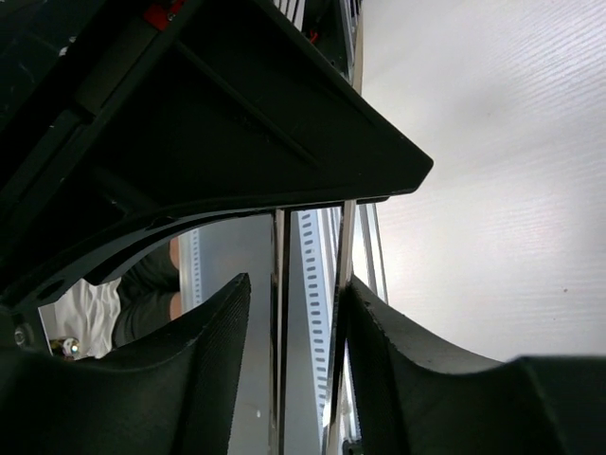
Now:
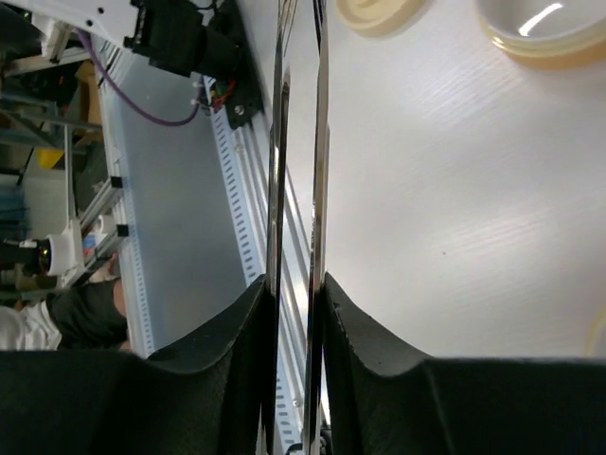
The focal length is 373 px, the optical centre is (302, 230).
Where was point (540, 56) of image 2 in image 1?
out of view
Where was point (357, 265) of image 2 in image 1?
[439, 279]
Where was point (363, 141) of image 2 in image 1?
[472, 127]
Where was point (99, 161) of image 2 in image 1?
hidden
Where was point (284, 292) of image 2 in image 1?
hidden
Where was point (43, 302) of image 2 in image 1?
hidden
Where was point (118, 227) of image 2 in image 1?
hidden
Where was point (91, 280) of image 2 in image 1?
hidden
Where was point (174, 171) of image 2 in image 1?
hidden
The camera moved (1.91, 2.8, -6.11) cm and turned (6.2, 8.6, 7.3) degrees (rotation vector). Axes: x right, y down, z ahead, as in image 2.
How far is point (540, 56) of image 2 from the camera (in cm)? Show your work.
In image 1: out of view, so can't triangulate
Depth by eye ≈ 23.8 cm
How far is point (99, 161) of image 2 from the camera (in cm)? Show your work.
In image 1: hidden, so can't triangulate
Depth by eye ≈ 325.9 cm
